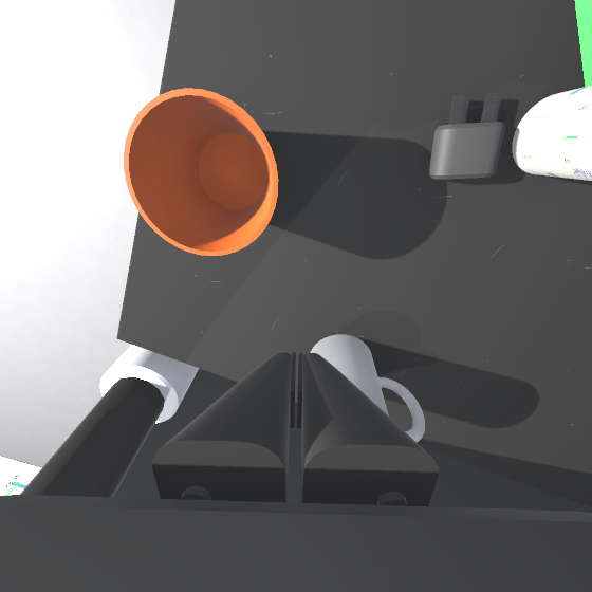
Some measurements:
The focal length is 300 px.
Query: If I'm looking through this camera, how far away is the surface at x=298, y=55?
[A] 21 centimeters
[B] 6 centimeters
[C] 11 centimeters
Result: A
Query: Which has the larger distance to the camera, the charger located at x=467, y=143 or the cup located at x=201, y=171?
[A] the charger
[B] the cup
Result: B
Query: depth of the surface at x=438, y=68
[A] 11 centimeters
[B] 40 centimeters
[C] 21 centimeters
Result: C
